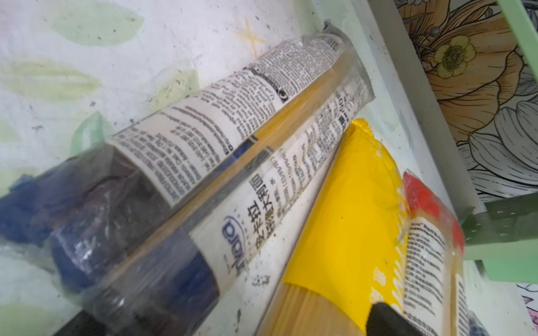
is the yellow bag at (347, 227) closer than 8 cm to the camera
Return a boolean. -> False
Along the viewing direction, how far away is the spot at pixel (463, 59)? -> Approx. 50.3 cm
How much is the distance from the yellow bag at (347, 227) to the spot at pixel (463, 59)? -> Approx. 48.5 cm
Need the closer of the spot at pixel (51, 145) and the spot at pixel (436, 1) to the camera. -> The spot at pixel (51, 145)
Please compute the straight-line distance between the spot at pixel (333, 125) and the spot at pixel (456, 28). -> Approx. 46.9 cm
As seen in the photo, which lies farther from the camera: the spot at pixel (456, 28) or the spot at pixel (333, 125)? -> The spot at pixel (456, 28)
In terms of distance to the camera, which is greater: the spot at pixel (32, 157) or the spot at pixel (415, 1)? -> The spot at pixel (415, 1)
